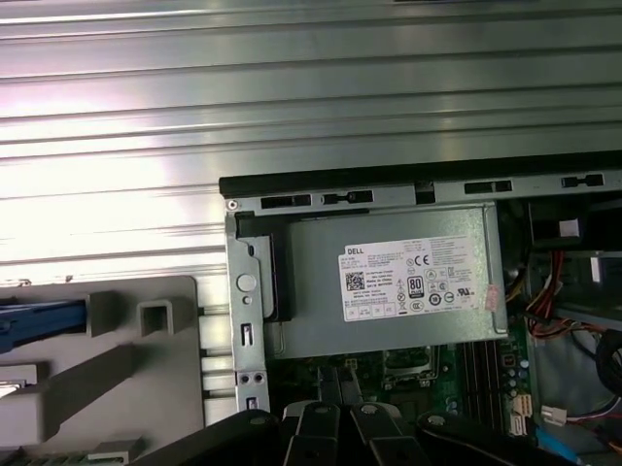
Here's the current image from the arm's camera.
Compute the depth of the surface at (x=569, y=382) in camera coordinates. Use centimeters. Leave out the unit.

37.1

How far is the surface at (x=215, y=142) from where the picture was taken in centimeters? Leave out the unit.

37.8

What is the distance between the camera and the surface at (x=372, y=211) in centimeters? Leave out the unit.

21.5

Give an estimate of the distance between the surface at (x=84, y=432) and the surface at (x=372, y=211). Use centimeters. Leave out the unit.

34.3

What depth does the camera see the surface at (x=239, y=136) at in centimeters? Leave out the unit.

37.9

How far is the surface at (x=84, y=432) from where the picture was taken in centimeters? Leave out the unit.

35.4

